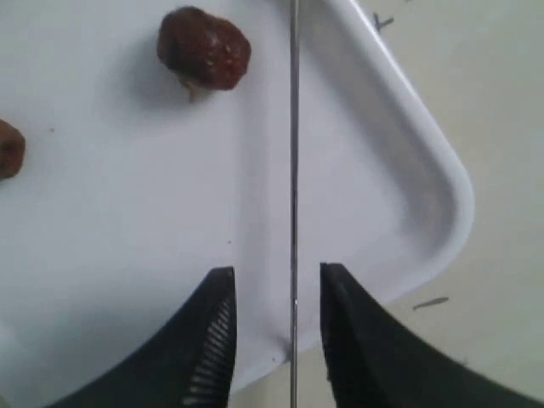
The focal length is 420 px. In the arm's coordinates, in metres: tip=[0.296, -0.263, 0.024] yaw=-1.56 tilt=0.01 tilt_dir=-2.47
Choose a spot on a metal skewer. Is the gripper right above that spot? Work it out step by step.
Metal skewer: at (293, 169)
Spot straight below the gripper: (274, 238)
Offset right in the picture ≈ 0.006 m
Offset up in the picture ≈ 0.026 m
Picture right, in the arm's axes = (cos(yaw), sin(yaw)) = (cos(-1.56), sin(-1.56)) = (0.011, -1.000)
Picture up, in the arm's axes = (-sin(yaw), cos(yaw)) = (1.000, 0.011)
Move = offset right · picture right + offset up · picture up = 0.006 · (0.011, -1.000) + 0.026 · (1.000, 0.011) = (0.026, -0.006) m
Goal = tip + move = (0.296, -0.263) + (0.026, -0.006) = (0.322, -0.269) m
Distance to move = √(0.026² + (-0.006)²) = 0.027 m
Lined up (within 0.02 m)? 0.027 ≥ 0.02, so no
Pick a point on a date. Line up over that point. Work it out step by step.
Date: at (204, 47)
Spot straight below the gripper: (274, 238)
Offset right in the picture ≈ -0.019 m
Offset up in the picture ≈ 0.066 m
Picture right, in the arm's axes = (cos(yaw), sin(yaw)) = (cos(-1.56), sin(-1.56)) = (0.011, -1.000)
Picture up, in the arm's axes = (-sin(yaw), cos(yaw)) = (1.000, 0.011)
Move = offset right · picture right + offset up · picture up = -0.019 · (0.011, -1.000) + 0.066 · (1.000, 0.011) = (0.066, 0.020) m
Goal = tip + move = (0.296, -0.263) + (0.066, 0.020) = (0.362, -0.243) m
Distance to move = √(0.066² + 0.020²) = 0.069 m
Lined up before the move (within 0.02 m)? 0.069 ≥ 0.02, so no
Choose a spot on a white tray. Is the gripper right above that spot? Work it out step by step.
White tray: at (127, 212)
Spot straight below the gripper: (274, 238)
Offset right in the picture ≈ -0.052 m
Offset up in the picture ≈ 0.010 m
Picture right, in the arm's axes = (cos(yaw), sin(yaw)) = (cos(-1.56), sin(-1.56)) = (0.011, -1.000)
Picture up, in the arm's axes = (-sin(yaw), cos(yaw)) = (1.000, 0.011)
Move = offset right · picture right + offset up · picture up = -0.052 · (0.011, -1.000) + 0.010 · (1.000, 0.011) = (0.009, 0.052) m
Goal = tip + move = (0.296, -0.263) + (0.009, 0.052) = (0.305, -0.211) m
Distance to move = √(0.009² + 0.052²) = 0.053 m
Lined up (within 0.02 m)? 0.053 ≥ 0.02, so no
